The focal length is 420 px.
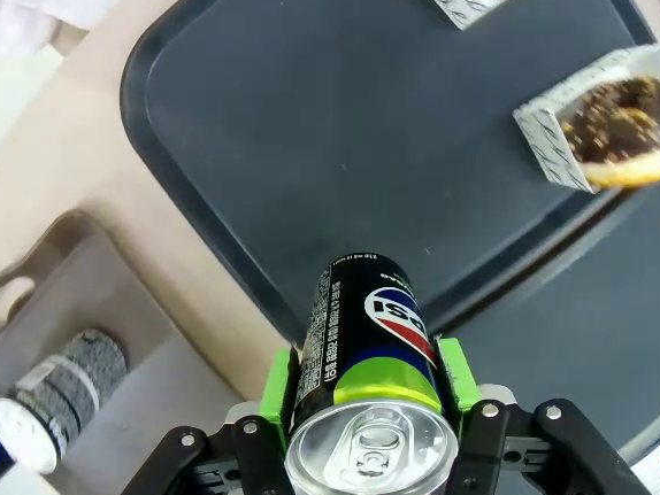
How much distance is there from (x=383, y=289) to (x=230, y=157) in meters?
0.144

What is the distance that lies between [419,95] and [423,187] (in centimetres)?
5.7

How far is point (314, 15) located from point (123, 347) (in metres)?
0.271

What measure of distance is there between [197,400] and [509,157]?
28.4 cm

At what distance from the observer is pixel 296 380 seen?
0.133m

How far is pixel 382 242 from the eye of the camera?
0.860 feet

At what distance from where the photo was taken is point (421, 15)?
0.224 m

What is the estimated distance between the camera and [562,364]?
283 millimetres

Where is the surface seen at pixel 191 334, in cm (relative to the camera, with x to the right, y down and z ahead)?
(-10.0, 6.3, 28.6)

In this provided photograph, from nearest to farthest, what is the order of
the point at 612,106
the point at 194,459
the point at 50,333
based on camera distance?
the point at 194,459 → the point at 612,106 → the point at 50,333

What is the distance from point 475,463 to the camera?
79 millimetres

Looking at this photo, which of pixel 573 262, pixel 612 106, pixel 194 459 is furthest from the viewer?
pixel 573 262

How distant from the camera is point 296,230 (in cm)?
26.2

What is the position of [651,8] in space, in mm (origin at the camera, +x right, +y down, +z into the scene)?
(243, -181, 208)

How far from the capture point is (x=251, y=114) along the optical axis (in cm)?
24.4

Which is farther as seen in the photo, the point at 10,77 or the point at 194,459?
the point at 10,77

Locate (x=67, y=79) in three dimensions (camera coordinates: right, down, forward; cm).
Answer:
(-19.0, -12.0, 24.2)

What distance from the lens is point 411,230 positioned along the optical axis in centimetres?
26.0

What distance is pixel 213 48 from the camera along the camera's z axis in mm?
234

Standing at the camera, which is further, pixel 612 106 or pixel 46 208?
pixel 46 208

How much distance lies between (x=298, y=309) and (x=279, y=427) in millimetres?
169

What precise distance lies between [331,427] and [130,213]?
0.223m

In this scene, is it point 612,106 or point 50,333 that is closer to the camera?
point 612,106
